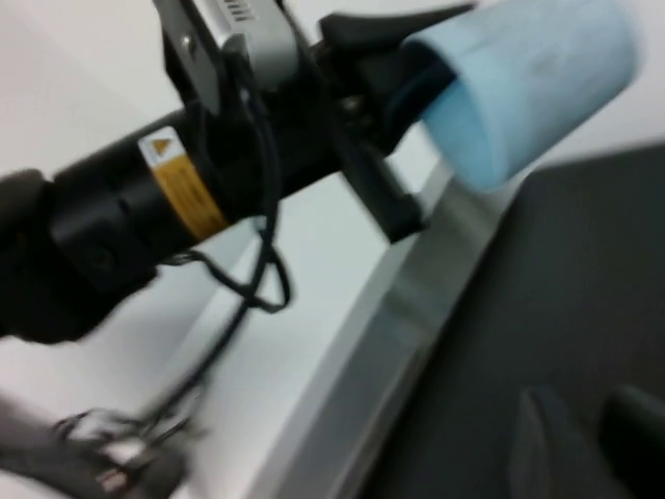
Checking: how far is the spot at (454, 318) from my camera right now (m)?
0.691 m
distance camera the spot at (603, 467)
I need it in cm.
8.6 cm
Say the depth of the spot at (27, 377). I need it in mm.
1041 mm
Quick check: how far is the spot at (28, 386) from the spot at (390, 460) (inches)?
27.0 in
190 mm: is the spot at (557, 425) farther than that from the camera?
no
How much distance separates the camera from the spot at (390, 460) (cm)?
63.3 cm
